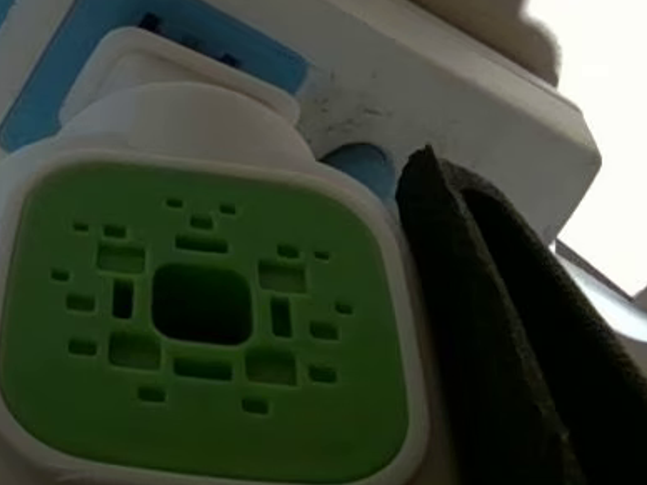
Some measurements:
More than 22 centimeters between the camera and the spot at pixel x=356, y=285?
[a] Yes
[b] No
b
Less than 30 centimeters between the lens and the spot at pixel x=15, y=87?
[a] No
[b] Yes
b
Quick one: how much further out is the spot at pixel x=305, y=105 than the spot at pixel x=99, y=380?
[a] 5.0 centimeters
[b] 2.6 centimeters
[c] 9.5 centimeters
c
